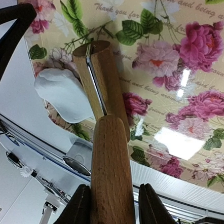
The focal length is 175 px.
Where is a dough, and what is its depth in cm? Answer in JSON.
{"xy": [63, 96], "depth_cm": 17.5}
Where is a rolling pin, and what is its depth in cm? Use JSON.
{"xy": [105, 96], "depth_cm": 13.0}
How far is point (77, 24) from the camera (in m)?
0.132
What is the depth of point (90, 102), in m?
0.137
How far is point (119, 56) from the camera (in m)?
0.137
